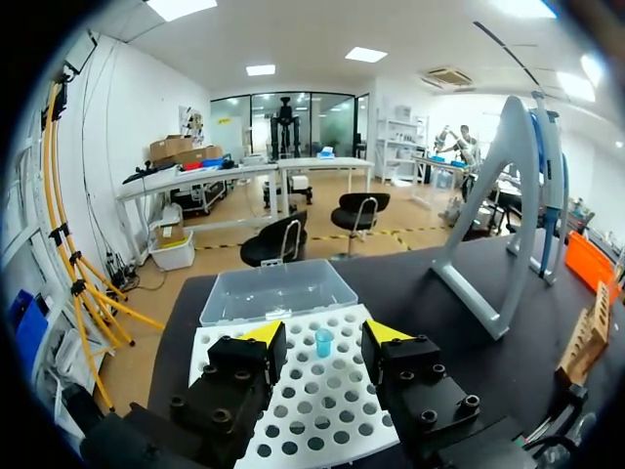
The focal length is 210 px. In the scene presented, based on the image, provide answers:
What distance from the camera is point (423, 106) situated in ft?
12.45

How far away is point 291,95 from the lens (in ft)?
14.45

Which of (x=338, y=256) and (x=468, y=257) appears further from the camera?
(x=338, y=256)

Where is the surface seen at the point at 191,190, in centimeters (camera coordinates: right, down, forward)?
(-178.5, -74.6, 234.9)

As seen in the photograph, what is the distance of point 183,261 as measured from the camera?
1.46m

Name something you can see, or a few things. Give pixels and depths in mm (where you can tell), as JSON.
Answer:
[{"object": "tip box", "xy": [322, 410], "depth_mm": 83}, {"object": "clear lid", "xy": [274, 291]}]

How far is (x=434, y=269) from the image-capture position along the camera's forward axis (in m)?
0.30

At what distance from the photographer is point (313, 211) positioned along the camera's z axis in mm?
2680

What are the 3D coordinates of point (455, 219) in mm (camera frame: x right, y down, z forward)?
(1860, -358, 2477)

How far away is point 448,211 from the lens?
2.62 m

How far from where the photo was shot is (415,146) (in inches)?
161.08

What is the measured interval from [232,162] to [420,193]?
3380 mm

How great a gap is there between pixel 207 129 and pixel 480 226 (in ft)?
19.52

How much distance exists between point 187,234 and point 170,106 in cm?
260.9

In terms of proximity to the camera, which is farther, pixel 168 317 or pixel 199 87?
pixel 199 87

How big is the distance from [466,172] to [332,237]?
2.20 metres

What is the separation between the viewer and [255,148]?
16.158ft

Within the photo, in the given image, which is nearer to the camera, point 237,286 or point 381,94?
point 237,286
